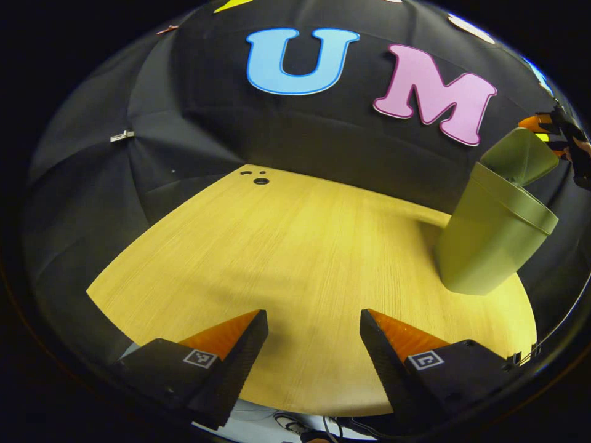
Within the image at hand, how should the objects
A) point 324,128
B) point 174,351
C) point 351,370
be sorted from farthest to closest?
point 324,128 > point 351,370 > point 174,351

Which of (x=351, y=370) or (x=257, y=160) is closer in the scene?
(x=351, y=370)

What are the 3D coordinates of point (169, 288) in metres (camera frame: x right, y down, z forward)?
(-0.232, 0.134, 0.286)

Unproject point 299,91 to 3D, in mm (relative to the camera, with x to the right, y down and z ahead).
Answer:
(1, -429, 458)

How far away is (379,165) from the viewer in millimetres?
557

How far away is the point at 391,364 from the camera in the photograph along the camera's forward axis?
0.07 m

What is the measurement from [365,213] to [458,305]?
38.7 cm

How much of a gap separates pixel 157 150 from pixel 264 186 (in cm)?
46.3

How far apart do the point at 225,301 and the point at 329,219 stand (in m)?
0.34

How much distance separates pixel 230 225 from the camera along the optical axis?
0.45 m

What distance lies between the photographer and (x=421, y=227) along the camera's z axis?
1.677 ft

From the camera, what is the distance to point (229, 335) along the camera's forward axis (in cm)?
10.5

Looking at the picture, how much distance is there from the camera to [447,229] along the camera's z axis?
15.38 inches

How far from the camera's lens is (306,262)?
1.238 ft

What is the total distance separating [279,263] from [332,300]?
0.13 metres

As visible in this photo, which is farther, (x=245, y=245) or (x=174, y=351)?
(x=245, y=245)

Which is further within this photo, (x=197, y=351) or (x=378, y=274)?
(x=378, y=274)

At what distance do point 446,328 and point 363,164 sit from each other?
0.56 m

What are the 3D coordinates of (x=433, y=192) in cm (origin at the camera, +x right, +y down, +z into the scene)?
(47.7, -12.1, 55.7)

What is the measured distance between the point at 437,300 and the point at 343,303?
213 mm

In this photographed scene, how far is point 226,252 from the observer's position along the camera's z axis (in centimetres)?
37.8

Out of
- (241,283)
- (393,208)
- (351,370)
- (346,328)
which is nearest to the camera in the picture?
(351,370)

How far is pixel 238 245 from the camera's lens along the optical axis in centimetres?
39.8
